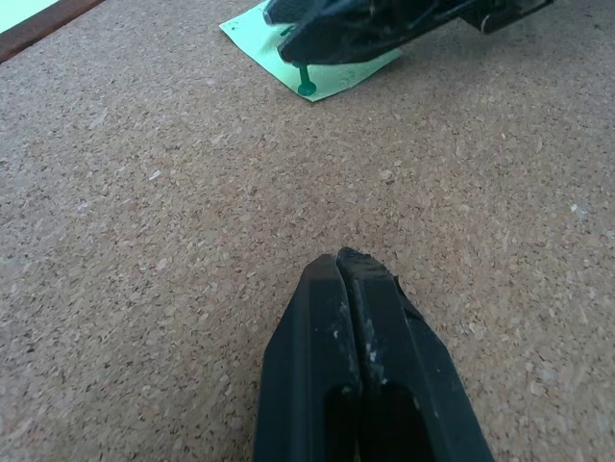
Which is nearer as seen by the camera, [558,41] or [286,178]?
[286,178]

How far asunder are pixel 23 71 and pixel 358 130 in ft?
0.496

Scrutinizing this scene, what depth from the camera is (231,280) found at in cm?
10.6

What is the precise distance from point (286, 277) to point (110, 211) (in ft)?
0.205

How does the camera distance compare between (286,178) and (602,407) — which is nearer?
(602,407)

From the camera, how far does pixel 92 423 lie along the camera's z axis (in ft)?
0.284

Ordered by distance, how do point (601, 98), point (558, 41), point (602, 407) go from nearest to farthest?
point (602, 407) < point (601, 98) < point (558, 41)

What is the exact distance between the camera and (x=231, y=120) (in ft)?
0.469

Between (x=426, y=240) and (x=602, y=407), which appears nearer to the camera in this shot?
(x=602, y=407)

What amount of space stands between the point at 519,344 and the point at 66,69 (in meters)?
0.201

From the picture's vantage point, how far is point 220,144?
0.447 ft

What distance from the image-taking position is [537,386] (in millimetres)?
88

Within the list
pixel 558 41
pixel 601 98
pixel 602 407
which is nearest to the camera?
pixel 602 407

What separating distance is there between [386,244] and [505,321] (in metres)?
0.037

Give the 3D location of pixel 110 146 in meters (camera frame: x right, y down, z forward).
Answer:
(-0.071, -0.032, 0.137)

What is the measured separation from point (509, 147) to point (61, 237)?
0.150 m

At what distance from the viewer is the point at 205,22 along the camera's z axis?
186 millimetres

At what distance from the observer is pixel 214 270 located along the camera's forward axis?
107 mm

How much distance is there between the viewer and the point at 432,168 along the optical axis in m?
0.126

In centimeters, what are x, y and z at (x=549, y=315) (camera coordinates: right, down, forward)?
(6.3, 2.1, 9.7)

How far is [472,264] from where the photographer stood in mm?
106

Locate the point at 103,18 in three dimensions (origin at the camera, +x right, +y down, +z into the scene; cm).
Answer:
(-10.3, -11.0, 19.1)

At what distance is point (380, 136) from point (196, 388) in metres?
0.100
